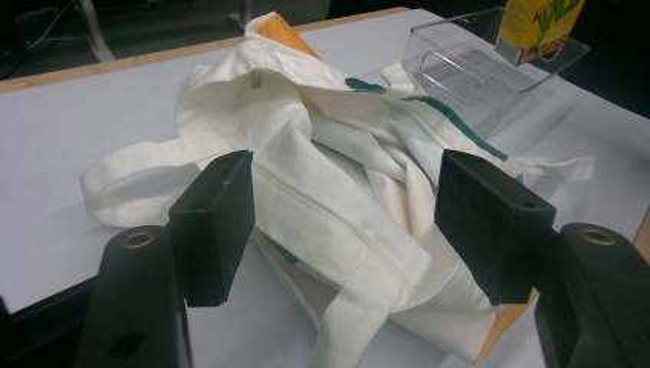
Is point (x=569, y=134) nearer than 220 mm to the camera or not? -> No
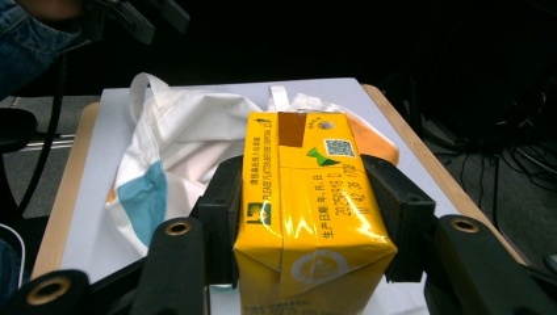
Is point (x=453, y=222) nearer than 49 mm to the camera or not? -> No
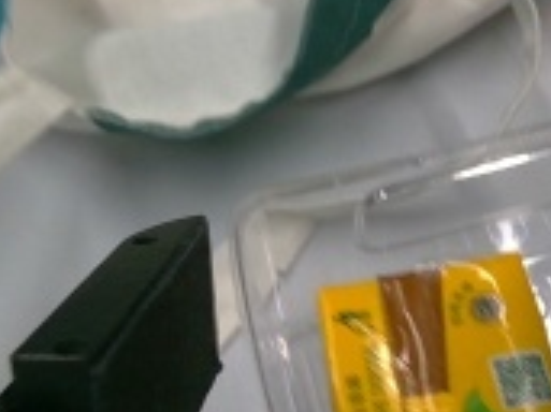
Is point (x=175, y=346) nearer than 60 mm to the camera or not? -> No
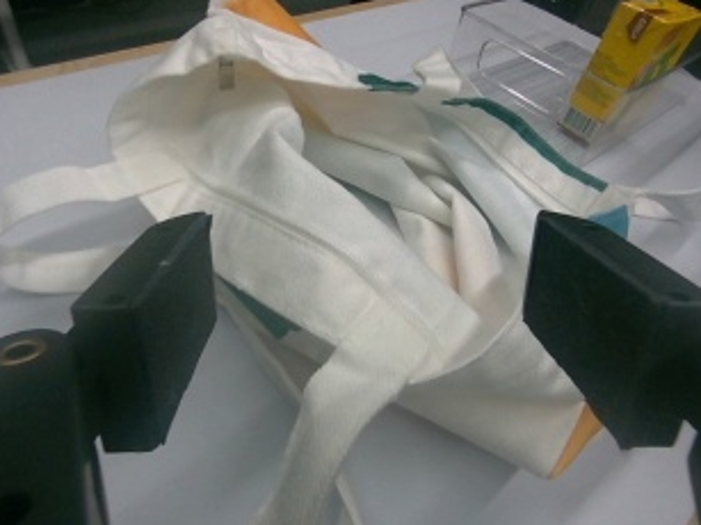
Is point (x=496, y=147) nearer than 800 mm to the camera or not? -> Yes
